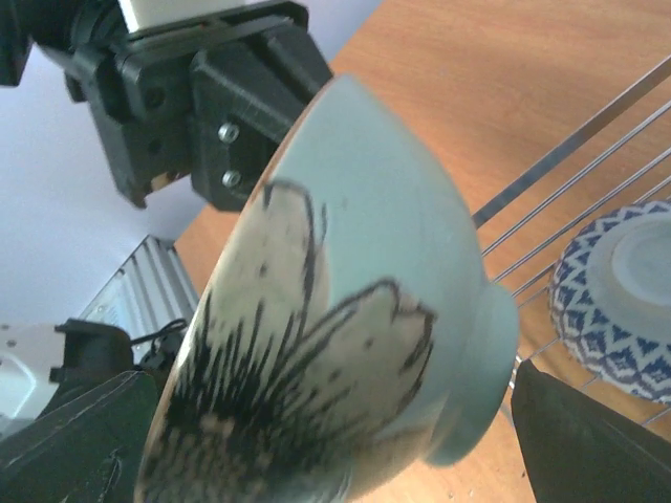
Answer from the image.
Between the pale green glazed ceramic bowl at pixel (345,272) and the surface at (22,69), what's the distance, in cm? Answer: Around 20.3 cm.
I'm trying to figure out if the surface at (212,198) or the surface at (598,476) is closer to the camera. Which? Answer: The surface at (598,476).
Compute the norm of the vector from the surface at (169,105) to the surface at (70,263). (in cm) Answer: Around 61.7 cm.
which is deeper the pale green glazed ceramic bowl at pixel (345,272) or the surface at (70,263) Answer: The surface at (70,263).
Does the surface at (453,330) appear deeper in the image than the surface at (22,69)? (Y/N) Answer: N.
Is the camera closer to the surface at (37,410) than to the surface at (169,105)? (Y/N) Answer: N.
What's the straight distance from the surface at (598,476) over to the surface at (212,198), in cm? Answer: Around 15.3 cm.
